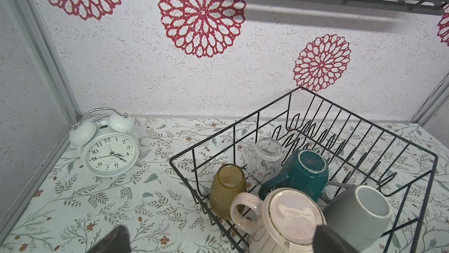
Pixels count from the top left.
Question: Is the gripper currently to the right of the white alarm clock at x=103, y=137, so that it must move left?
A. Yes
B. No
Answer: A. Yes

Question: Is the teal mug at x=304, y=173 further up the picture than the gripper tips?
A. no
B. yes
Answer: B. yes

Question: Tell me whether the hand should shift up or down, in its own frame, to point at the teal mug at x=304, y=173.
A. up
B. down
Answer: B. down

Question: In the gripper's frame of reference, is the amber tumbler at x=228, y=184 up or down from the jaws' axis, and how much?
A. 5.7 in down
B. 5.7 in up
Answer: A. 5.7 in down

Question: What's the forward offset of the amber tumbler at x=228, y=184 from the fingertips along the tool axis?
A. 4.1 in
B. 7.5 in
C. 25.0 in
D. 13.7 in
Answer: B. 7.5 in

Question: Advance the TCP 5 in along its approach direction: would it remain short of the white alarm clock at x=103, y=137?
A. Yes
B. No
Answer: A. Yes

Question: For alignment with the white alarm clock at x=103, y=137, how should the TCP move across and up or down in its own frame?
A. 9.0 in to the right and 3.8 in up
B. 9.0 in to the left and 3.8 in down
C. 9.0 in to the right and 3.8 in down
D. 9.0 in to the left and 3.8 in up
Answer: B. 9.0 in to the left and 3.8 in down

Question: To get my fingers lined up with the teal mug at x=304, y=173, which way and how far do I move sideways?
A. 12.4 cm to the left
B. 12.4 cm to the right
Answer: B. 12.4 cm to the right

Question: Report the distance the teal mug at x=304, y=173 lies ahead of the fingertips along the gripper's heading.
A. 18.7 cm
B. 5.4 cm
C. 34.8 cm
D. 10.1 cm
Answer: A. 18.7 cm

